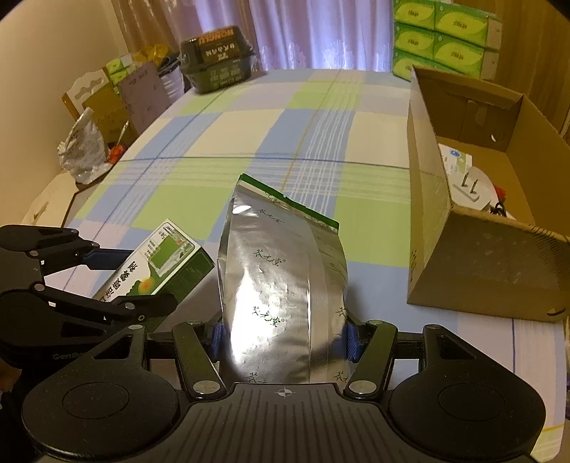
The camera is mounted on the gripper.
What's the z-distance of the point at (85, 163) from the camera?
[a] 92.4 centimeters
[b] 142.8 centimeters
[a]

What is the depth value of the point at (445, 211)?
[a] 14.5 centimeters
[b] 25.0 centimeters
[a]

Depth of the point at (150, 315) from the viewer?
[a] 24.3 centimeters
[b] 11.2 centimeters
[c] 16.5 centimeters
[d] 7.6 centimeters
[c]

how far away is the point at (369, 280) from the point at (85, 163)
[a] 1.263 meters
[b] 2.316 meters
[a]

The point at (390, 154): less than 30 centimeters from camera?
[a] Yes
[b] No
[b]

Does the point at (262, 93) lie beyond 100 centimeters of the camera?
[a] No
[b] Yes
[a]

